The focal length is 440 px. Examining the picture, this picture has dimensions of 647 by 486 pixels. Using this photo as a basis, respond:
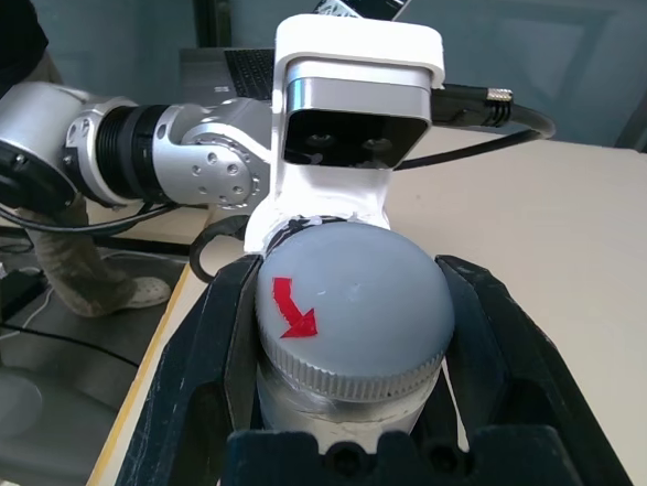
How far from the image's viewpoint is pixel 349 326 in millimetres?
98

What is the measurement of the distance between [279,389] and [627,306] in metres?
0.451

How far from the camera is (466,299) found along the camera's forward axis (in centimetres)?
10.4

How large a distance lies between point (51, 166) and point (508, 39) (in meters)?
1.029

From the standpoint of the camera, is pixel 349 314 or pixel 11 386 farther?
pixel 11 386

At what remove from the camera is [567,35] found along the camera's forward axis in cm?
98.4

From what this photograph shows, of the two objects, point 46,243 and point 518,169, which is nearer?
point 518,169

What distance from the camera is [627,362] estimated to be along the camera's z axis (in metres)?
0.374

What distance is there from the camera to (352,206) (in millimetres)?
210

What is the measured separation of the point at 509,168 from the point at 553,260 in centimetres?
21.4

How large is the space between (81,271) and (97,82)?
1.545ft

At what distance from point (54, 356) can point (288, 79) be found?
4.124 feet

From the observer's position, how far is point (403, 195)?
0.551 meters

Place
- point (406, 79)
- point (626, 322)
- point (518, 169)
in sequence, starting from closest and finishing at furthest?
point (406, 79), point (626, 322), point (518, 169)

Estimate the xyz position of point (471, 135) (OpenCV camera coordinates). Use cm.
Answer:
(24.2, -17.8, 72.0)

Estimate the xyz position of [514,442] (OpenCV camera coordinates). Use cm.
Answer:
(2.7, 2.8, 6.2)

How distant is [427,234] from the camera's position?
490mm

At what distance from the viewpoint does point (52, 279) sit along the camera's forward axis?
1024mm

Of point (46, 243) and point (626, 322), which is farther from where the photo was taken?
point (46, 243)

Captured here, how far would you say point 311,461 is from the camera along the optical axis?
6.1cm

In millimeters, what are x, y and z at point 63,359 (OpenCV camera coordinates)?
(-696, 312, 1124)

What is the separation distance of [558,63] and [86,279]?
1261 millimetres

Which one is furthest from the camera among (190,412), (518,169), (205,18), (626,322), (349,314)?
(205,18)
